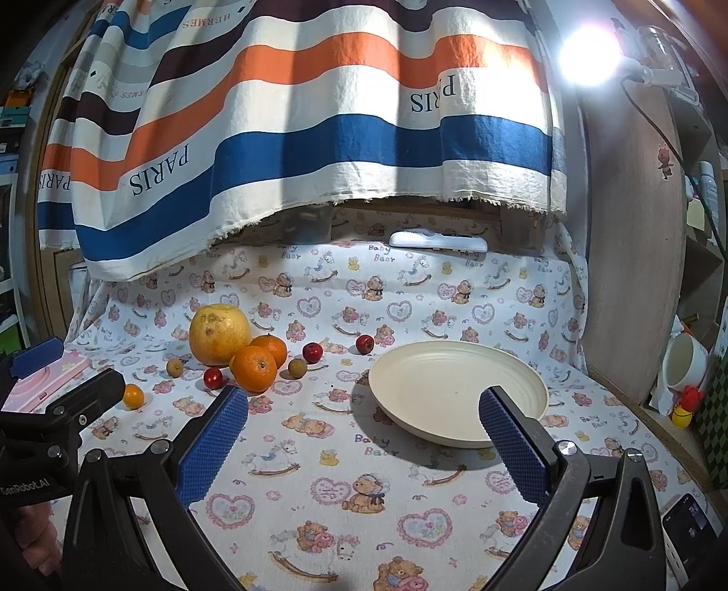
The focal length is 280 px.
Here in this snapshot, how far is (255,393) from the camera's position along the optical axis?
277mm

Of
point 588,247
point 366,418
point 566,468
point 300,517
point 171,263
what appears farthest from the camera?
point 588,247

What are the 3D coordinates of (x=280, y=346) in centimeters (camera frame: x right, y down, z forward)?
(-10.1, 4.9, 32.6)

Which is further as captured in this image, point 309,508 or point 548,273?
point 548,273

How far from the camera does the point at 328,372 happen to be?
33.0 cm

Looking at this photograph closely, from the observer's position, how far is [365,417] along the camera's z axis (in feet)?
0.83

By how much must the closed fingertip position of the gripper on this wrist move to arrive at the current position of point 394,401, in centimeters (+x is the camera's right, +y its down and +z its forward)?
(2.9, 5.9, 13.8)

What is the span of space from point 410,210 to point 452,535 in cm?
48.9

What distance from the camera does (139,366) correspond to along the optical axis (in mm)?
291

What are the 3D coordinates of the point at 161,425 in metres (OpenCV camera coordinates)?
(-0.198, 0.116, 0.201)

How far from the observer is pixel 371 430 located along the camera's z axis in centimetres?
23.5

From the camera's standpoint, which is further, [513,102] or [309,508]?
[513,102]

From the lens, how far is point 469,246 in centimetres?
35.9

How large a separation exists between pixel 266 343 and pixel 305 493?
193mm

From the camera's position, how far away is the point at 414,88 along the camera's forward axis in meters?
0.34

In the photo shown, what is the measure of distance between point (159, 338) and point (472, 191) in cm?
52.8

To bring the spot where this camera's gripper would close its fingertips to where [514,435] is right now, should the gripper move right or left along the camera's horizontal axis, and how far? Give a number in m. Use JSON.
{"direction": "right", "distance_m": 0.047}

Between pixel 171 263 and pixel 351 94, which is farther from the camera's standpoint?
pixel 171 263

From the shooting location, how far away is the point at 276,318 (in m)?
0.41

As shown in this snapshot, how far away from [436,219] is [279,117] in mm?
325

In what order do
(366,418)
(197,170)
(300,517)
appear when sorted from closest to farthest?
1. (300,517)
2. (366,418)
3. (197,170)

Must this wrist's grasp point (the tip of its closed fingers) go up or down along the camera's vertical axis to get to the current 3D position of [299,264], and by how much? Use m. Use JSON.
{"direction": "up", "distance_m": 0.095}

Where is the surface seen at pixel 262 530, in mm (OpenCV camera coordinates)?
(-65, 144, 127)

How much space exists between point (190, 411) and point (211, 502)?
0.393 ft

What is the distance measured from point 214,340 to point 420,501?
276 mm

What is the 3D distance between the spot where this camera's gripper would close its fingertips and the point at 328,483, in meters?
0.11

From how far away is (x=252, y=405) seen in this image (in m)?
0.26
